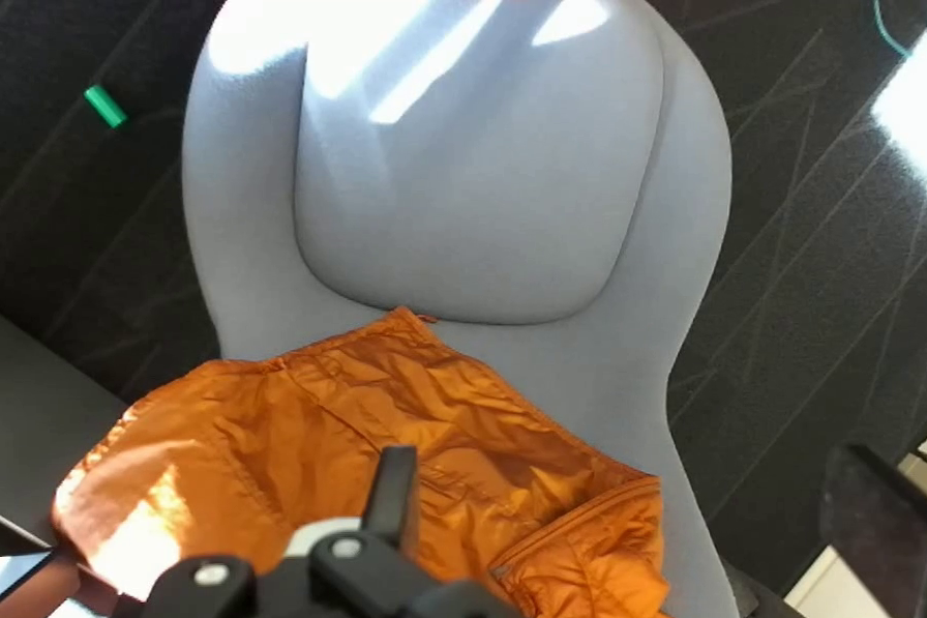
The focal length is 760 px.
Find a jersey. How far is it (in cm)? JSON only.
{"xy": [437, 415], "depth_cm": 89.7}
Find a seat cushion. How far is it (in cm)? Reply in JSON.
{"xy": [479, 197], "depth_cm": 90.1}
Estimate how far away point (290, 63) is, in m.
0.819
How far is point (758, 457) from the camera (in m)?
1.720
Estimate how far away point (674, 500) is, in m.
0.884
